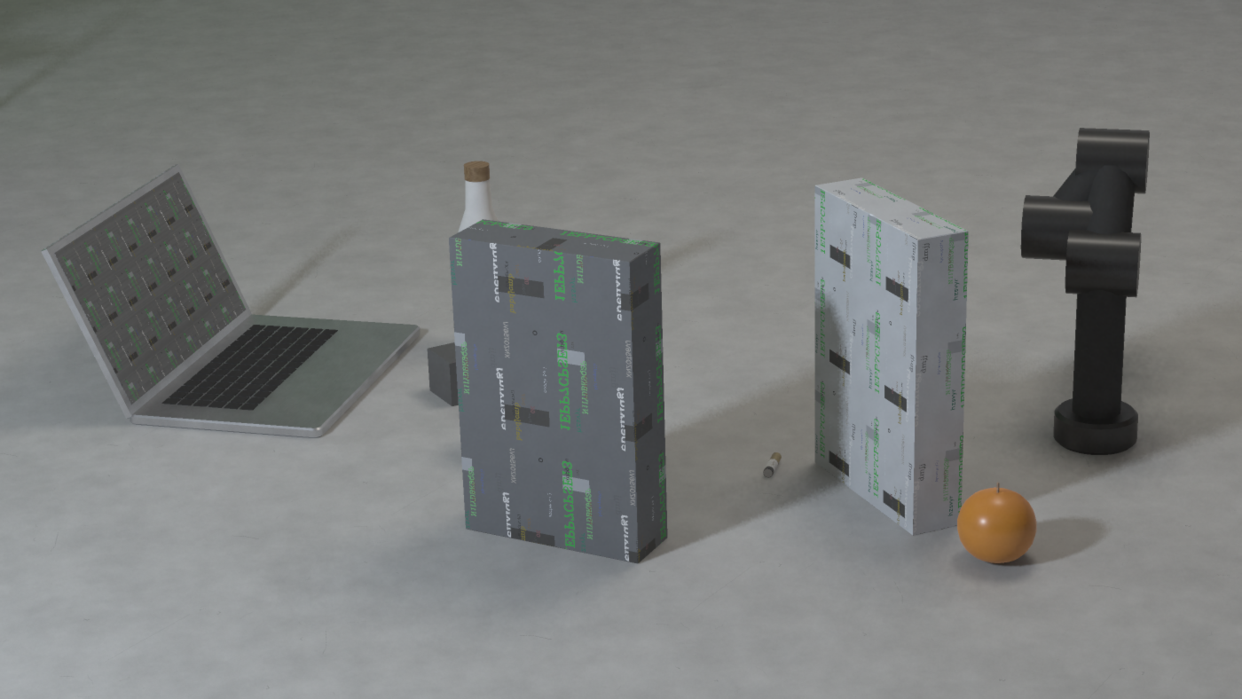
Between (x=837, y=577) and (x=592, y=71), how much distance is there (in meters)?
2.049

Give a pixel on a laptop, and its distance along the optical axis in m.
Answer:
(205, 326), 2.764 m

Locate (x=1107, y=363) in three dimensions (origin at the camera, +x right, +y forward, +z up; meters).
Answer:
(0.509, 2.391, -0.014)

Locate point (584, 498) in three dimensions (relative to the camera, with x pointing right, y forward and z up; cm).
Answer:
(-3.5, 220.4, -14.3)

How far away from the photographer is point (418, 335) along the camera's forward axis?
280.8 centimetres

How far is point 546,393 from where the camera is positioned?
2.184m

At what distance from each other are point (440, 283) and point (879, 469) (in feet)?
2.939

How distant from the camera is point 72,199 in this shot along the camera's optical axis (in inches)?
134.41

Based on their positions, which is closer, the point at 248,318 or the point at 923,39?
the point at 248,318

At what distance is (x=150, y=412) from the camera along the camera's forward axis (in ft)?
8.434

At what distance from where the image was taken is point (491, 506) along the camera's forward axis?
2261 millimetres

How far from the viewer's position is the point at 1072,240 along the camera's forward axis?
7.748ft

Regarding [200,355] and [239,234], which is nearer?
[200,355]

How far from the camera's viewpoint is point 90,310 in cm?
255.7

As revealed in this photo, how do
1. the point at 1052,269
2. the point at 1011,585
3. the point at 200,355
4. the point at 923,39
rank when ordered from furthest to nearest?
the point at 923,39, the point at 1052,269, the point at 200,355, the point at 1011,585

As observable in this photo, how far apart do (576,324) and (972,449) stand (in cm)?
52.7

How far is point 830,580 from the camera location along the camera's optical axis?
2156 mm

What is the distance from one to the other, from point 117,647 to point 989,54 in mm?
2447
